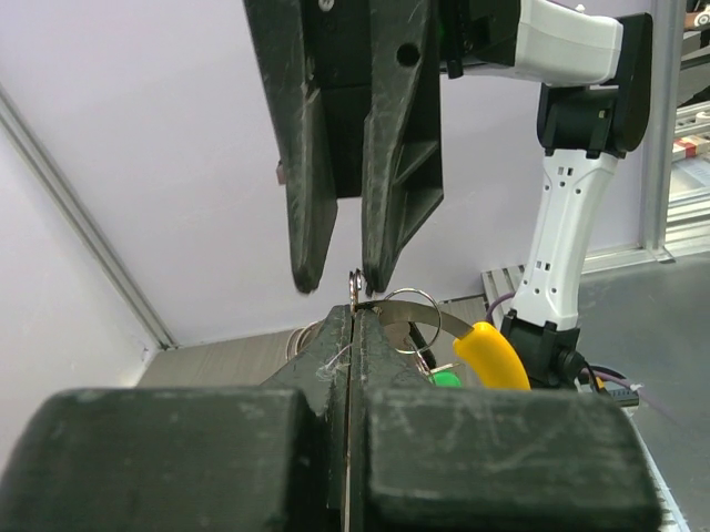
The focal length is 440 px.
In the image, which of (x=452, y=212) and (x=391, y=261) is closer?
(x=391, y=261)

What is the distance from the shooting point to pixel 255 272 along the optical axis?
87.7 centimetres

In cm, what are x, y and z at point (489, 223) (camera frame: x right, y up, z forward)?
(24.1, 8.0, 77.5)

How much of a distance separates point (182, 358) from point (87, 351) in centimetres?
17.7

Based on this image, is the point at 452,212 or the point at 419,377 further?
the point at 452,212

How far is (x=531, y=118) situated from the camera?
67.2cm

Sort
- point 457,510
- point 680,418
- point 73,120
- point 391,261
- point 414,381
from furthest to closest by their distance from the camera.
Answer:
point 73,120, point 680,418, point 391,261, point 414,381, point 457,510

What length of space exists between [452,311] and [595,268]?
26.0cm

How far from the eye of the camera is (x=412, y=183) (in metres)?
0.188

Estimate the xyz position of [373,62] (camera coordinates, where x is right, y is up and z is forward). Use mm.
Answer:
(6, 70, 147)

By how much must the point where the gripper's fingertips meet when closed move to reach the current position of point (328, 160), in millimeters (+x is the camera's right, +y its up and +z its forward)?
(-9, 63, 35)

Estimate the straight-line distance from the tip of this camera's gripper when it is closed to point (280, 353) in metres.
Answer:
0.707

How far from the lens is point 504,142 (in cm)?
69.5

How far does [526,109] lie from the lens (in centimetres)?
66.5

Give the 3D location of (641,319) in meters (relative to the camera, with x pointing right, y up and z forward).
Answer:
(0.426, -0.077, 0.639)

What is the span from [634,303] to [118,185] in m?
0.906

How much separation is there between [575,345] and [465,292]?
1.199ft

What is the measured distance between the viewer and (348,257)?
2.742 ft

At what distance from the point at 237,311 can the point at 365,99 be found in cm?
82.1

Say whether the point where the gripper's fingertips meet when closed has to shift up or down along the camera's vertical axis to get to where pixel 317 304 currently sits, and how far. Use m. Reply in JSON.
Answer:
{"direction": "down", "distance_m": 0.059}

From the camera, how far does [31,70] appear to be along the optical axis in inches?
27.34

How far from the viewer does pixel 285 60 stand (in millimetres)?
154

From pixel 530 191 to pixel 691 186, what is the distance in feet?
1.249

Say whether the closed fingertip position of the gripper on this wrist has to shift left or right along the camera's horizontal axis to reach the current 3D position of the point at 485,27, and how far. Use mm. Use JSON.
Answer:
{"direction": "right", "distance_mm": 82}

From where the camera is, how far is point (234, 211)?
2.641 ft

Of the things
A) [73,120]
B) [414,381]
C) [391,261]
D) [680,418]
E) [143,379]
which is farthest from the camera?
[143,379]

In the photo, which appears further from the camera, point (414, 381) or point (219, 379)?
point (219, 379)
